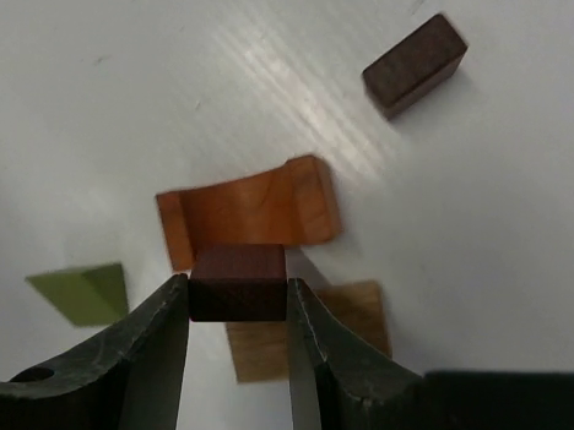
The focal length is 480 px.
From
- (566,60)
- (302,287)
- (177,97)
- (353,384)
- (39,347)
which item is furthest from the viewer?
(39,347)

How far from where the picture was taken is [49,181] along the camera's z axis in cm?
20.8

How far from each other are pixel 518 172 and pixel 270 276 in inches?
3.73

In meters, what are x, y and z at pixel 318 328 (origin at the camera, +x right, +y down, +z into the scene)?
(0.006, 0.024, 0.099)

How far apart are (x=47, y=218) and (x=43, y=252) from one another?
0.63 inches

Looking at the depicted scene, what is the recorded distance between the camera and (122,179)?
201mm

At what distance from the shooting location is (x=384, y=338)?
173 millimetres

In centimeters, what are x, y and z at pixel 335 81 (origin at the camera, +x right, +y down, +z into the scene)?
(1.8, -5.0, 18.1)

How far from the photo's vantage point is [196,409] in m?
0.20

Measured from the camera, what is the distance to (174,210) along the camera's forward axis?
0.549 ft

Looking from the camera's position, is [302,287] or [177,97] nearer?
[302,287]

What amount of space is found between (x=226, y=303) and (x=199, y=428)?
8.8 centimetres

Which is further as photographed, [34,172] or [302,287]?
[34,172]

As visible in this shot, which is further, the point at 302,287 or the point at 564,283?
the point at 564,283

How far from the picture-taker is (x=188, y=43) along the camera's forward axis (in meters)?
0.19

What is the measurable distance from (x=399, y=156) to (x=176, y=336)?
0.10 meters

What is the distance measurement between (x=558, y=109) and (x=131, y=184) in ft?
0.53

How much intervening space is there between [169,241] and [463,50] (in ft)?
0.37

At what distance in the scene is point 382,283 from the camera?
7.14 inches

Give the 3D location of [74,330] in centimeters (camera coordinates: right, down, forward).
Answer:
(-9.6, 5.2, 21.0)

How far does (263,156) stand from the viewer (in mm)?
188

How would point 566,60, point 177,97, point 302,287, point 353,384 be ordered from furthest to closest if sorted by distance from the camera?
point 177,97 → point 566,60 → point 302,287 → point 353,384

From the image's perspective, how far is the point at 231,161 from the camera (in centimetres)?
19.1
